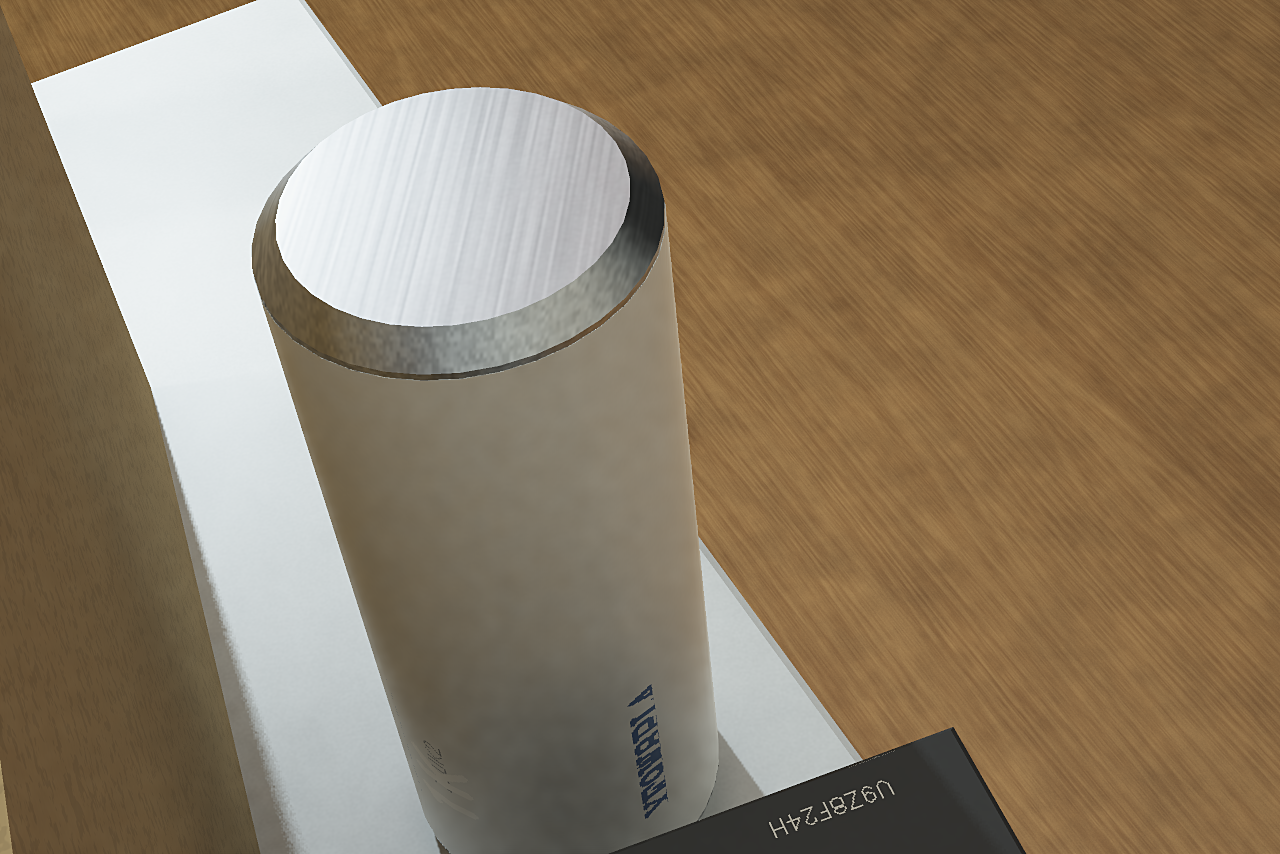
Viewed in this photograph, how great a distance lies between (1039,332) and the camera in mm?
1544

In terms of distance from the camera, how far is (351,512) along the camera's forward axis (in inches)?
10.32

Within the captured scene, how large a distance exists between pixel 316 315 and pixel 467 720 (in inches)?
3.08

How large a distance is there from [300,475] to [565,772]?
0.405ft

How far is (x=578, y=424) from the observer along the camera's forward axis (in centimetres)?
24.4

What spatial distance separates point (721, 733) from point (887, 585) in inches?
41.62

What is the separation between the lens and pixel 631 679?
0.288 m

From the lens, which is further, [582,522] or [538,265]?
[582,522]

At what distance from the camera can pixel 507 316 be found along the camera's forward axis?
0.232 m

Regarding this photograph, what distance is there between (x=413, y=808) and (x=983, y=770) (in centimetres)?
99.0

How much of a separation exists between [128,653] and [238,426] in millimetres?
165

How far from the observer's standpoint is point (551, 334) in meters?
0.233

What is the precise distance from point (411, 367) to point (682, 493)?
2.30 inches

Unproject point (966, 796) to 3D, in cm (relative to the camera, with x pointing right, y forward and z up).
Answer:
(4.2, 25.3, -4.8)

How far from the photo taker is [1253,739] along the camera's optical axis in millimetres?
1283

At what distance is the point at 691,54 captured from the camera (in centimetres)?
181.9

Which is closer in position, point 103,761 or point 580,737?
point 103,761

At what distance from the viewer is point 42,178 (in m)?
0.325

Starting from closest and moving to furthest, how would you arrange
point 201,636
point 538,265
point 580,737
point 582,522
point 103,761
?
point 103,761 < point 538,265 < point 582,522 < point 580,737 < point 201,636

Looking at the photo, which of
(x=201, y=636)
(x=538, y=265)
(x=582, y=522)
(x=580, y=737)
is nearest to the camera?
(x=538, y=265)

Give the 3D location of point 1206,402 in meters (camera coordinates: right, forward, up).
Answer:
(0.429, 1.481, 0.019)

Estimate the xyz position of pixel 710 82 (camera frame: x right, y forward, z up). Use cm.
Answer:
(6.4, 178.9, 31.5)
